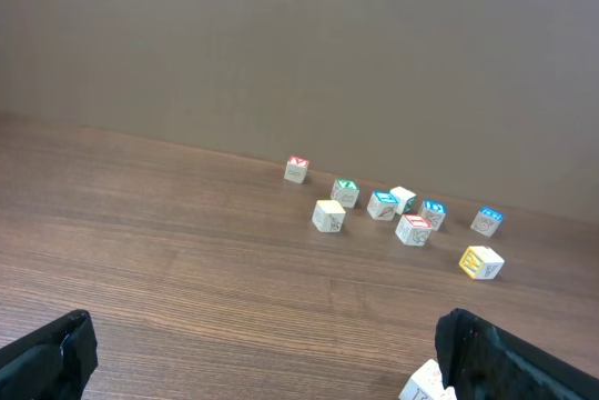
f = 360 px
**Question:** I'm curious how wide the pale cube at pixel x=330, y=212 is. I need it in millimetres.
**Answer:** 40 mm

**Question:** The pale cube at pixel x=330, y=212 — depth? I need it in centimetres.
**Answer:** 45.3 cm

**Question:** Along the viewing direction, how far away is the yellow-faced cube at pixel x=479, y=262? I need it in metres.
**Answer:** 0.427 m

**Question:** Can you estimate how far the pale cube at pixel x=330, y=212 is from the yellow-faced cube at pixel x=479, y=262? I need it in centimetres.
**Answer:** 18.7 cm

